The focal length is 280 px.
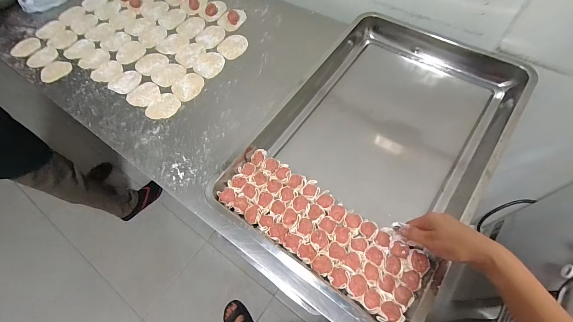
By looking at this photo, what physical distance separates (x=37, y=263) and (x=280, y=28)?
5.035ft

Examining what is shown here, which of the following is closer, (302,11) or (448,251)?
(448,251)

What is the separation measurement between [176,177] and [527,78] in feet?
2.366

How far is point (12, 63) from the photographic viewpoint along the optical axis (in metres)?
0.730

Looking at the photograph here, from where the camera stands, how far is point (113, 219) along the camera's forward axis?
1371 mm

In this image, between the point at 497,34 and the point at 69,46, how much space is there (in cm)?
104.3

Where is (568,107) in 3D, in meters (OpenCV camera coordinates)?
(0.583, -0.111, 0.581)

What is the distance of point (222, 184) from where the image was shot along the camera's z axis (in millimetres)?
522

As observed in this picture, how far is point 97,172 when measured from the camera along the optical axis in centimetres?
126.6

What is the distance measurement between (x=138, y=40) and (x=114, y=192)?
85.9 centimetres

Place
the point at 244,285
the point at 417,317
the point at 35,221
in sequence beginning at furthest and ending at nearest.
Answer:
the point at 35,221 → the point at 244,285 → the point at 417,317

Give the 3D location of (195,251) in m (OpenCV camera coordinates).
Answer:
(-0.417, 0.417, 1.289)

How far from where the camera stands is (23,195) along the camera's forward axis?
1310 mm

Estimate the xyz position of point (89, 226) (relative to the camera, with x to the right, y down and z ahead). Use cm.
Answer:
(-95.9, 31.8, 136.5)

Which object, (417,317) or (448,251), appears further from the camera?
(417,317)

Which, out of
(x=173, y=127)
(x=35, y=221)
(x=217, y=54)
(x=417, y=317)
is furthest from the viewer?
(x=35, y=221)

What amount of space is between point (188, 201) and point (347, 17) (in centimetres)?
61.2

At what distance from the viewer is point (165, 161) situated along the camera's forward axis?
583 mm

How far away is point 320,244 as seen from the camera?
1.477ft

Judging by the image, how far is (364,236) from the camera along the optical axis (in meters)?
0.453

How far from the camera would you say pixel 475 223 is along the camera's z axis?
914 mm

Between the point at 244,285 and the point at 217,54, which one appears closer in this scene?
the point at 217,54

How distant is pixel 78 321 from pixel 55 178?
91.9 cm
